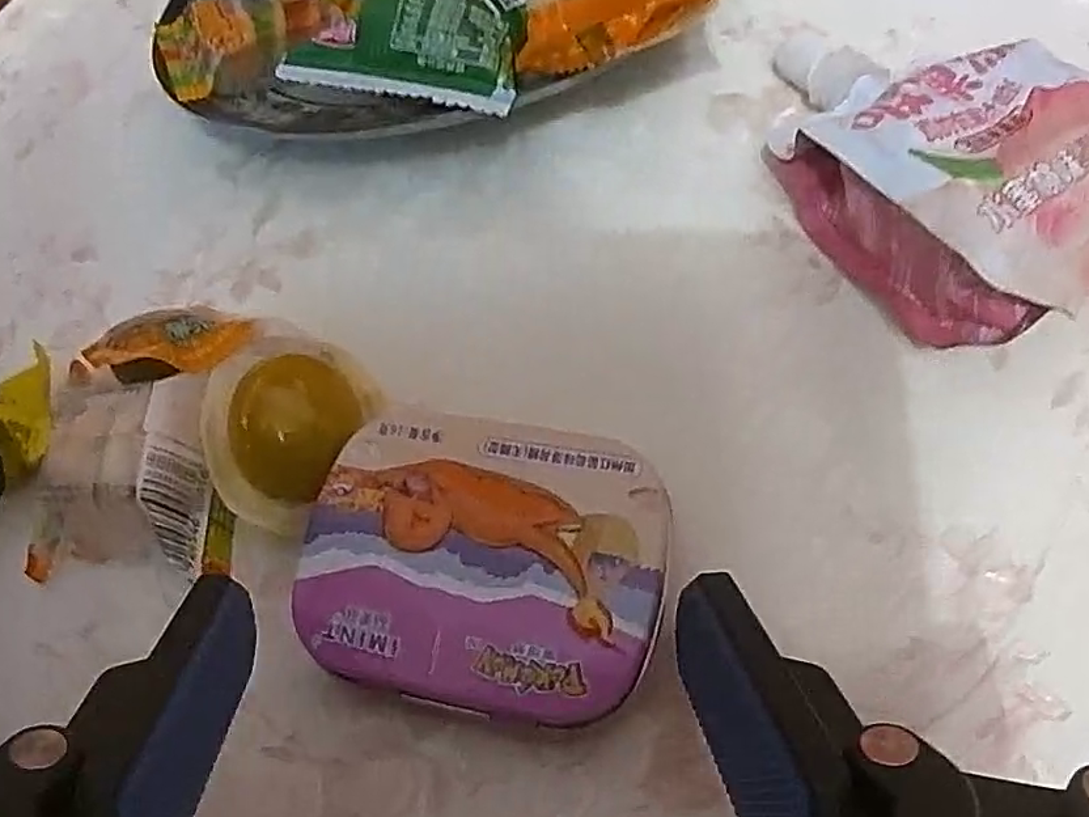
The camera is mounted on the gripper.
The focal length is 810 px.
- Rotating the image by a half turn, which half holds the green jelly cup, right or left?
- right
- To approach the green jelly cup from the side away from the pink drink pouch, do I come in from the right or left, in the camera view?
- left
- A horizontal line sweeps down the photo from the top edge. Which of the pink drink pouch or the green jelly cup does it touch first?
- the pink drink pouch
